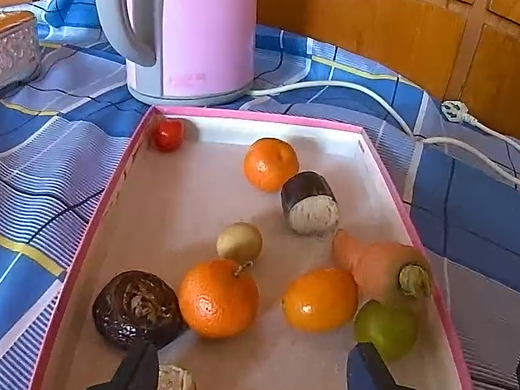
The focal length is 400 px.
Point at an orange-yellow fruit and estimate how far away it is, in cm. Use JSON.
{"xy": [321, 299], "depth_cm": 19.0}
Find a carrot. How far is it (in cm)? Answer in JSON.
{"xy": [390, 272], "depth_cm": 16.3}
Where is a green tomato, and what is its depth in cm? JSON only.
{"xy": [390, 328], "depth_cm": 17.9}
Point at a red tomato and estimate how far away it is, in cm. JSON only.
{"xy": [169, 133], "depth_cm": 31.0}
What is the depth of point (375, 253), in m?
0.18
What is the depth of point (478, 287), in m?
0.25
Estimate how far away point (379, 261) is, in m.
0.17
